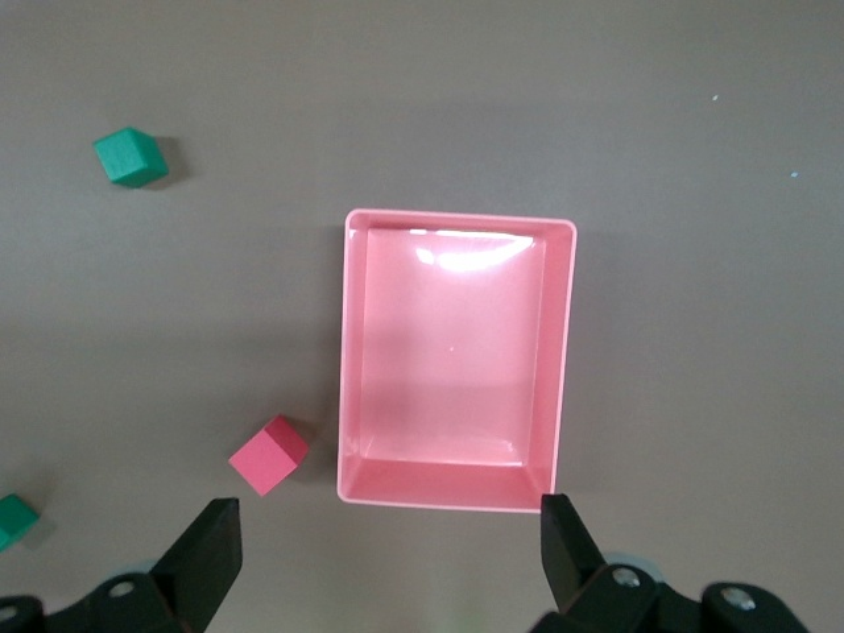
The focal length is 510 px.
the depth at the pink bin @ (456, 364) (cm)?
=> Its depth is about 64.1cm.
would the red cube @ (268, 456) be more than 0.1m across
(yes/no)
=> No
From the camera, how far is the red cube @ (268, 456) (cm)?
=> The depth is 60.1cm.
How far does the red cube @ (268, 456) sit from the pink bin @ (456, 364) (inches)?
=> It comes to 9.9in.
